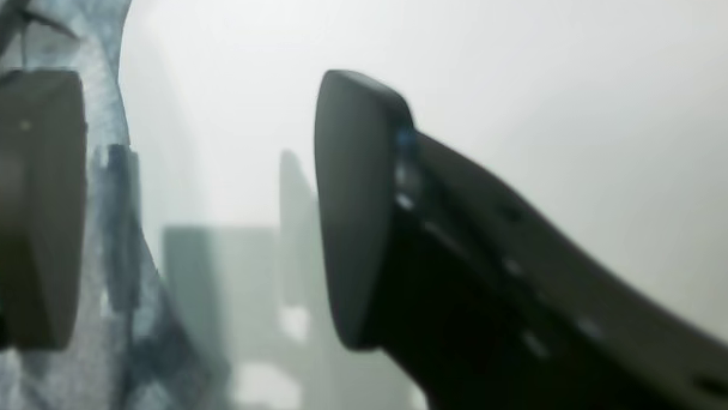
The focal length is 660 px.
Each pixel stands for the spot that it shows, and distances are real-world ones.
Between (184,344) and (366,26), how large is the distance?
4.34 inches

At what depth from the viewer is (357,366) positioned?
0.706ft

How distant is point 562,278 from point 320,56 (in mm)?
136

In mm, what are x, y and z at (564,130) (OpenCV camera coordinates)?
(58, -23, 210)

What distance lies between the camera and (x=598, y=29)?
8.08 inches

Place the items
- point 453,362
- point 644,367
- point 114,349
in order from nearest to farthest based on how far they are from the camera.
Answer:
point 644,367 → point 453,362 → point 114,349

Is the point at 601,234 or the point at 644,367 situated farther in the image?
the point at 601,234

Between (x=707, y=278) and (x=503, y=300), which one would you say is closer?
(x=503, y=300)

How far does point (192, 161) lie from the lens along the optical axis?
0.631 feet

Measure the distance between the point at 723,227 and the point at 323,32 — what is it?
0.446ft

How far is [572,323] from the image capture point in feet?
0.213

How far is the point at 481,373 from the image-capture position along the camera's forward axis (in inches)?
3.08

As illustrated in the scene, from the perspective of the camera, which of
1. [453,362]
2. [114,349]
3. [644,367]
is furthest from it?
[114,349]

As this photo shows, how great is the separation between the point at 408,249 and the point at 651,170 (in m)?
0.154

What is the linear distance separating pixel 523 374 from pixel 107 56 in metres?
0.148

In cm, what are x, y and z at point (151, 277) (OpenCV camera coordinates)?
(-6.4, 2.2, 19.1)

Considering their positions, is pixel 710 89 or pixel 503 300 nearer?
pixel 503 300

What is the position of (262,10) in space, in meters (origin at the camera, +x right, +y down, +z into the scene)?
(-0.030, -0.057, 0.187)

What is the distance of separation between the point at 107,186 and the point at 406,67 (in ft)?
0.309

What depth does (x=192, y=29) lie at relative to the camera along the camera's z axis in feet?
0.606

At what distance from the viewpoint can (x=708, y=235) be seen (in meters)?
0.225

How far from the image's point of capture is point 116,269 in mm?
178

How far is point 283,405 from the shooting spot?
21.4 cm
